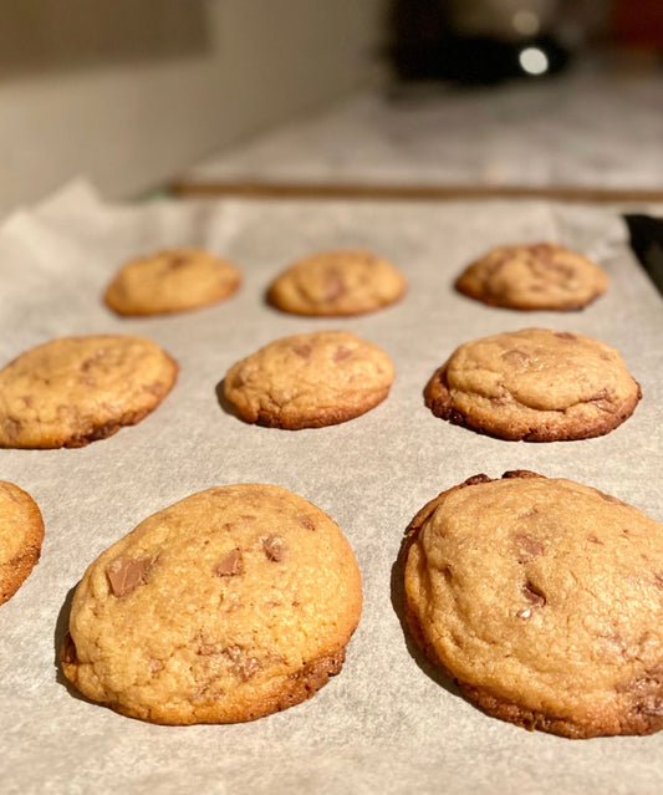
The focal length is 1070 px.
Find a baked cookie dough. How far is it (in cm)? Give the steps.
Position in the image: (215, 609)
Edge pixels: (64, 666), (352, 559)
Apparent size = √((352 − 64)² + (666 − 559)²) = 307 px
Actual size ≈ 7.8 cm
Depth = focal length × actual size / apparent size = 1070 × 7.8 / 307 = 27.2 cm
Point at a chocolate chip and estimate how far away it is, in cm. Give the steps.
Position in the image: (128, 574)
Edge pixels: (110, 584), (156, 559)
Apparent size = √((156 − 110)² + (584 − 559)²) = 52 px
Actual size ≈ 1.4 cm
Depth = focal length × actual size / apparent size = 1070 × 1.4 / 52 = 28.8 cm
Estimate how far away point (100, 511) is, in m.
0.308
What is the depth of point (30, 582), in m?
0.291
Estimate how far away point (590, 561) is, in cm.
27.0
